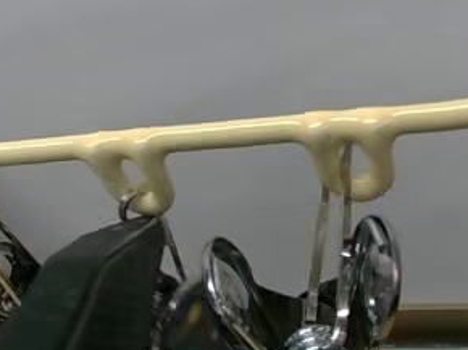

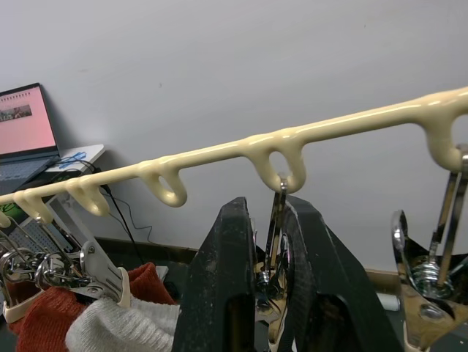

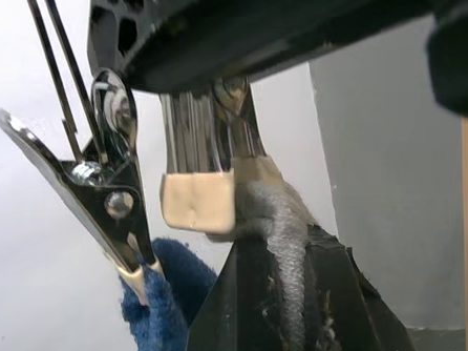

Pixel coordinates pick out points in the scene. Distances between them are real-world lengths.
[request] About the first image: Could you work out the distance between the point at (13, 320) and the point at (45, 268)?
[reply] 1.0 cm
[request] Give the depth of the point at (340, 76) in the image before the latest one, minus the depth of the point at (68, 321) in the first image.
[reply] 54.9 cm
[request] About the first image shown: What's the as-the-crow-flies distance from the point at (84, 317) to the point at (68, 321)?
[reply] 0.3 cm
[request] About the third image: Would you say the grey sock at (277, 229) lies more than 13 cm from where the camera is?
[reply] no
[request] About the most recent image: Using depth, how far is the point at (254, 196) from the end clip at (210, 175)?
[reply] 1.1 cm
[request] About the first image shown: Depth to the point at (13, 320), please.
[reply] 7.3 cm
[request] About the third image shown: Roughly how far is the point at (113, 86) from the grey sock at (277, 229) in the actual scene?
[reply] 4.9 cm
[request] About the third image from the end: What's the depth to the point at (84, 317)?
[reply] 7.4 cm
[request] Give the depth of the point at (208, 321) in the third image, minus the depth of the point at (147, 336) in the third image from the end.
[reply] -2.8 cm
